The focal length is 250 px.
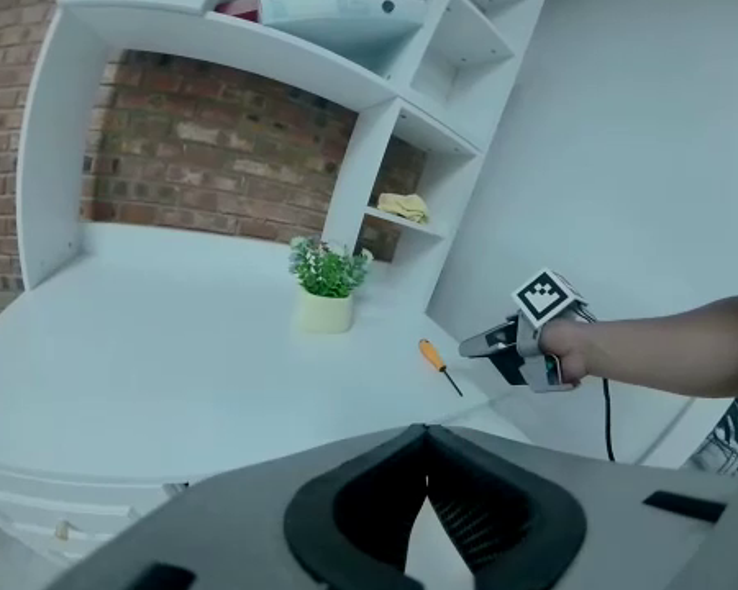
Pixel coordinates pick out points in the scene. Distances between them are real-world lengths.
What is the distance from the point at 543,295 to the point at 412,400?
0.898ft

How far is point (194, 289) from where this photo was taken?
20.66 inches

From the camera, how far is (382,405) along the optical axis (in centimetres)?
37.8

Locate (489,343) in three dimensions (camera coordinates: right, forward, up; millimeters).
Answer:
(176, 333, -72)

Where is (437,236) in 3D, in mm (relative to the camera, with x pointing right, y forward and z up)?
(199, 711, 177)

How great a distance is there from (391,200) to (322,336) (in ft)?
1.253

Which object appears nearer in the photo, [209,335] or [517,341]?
[517,341]

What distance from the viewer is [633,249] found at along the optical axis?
452 millimetres

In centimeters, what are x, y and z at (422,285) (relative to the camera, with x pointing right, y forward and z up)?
(16.4, 75.9, 2.9)

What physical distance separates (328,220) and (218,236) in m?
0.313

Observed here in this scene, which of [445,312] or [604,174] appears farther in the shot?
[445,312]

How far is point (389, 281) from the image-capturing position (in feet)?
3.031

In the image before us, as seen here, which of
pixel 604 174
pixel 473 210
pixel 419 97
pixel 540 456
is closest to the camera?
pixel 540 456

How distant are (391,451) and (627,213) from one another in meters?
0.887

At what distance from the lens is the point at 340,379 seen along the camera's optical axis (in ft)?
1.345

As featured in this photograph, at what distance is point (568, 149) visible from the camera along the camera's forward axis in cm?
63.0

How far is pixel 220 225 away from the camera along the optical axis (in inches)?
28.12

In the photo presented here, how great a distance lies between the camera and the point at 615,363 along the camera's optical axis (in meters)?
0.194

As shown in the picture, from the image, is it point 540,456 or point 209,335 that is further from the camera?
point 209,335

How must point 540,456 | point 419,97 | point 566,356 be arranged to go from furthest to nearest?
point 419,97, point 566,356, point 540,456

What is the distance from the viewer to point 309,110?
658mm

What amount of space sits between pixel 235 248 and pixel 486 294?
2.935ft

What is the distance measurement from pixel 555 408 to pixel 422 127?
0.942 meters
